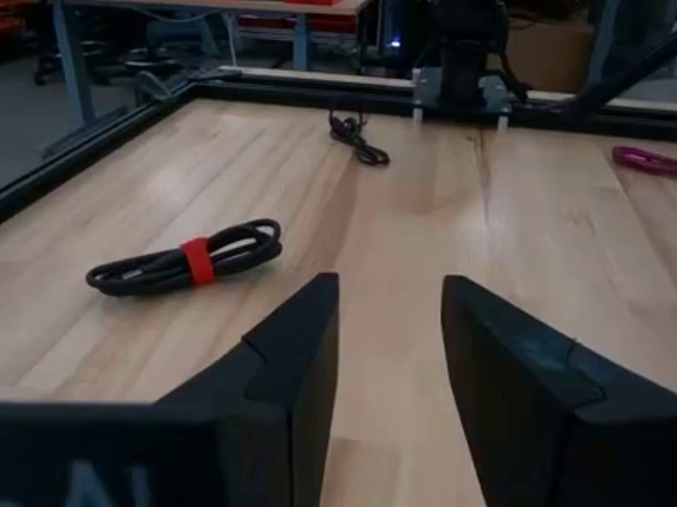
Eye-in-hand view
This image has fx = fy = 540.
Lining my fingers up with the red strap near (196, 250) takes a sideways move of 11 centimetres to the left.
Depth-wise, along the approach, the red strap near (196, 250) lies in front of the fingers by 24 centimetres.
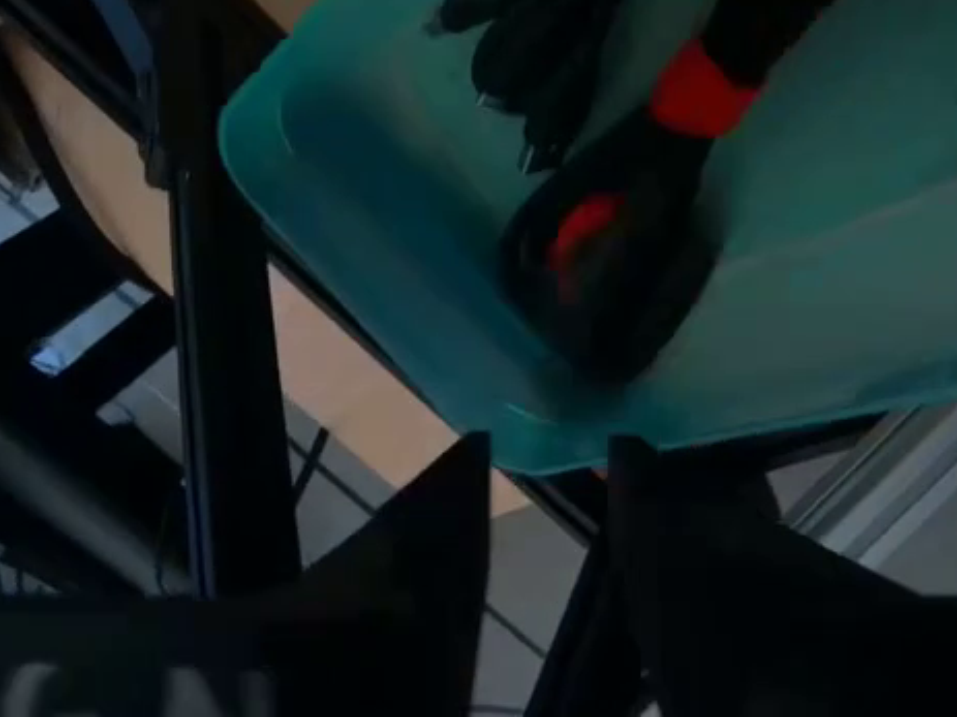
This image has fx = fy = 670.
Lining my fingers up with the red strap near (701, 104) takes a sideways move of 4 centimetres to the right.
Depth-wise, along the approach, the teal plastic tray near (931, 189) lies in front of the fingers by 8 centimetres.
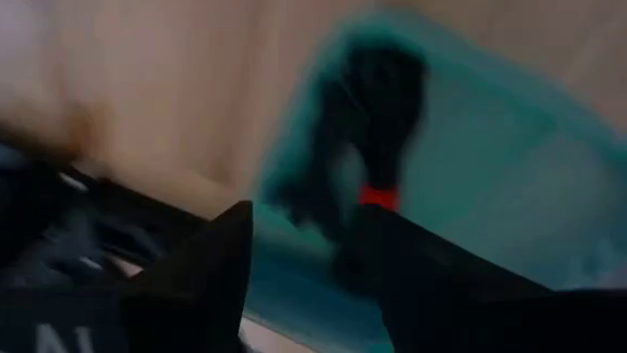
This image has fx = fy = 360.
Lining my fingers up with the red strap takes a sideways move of 5 centimetres to the right.
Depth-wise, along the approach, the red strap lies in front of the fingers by 10 centimetres.
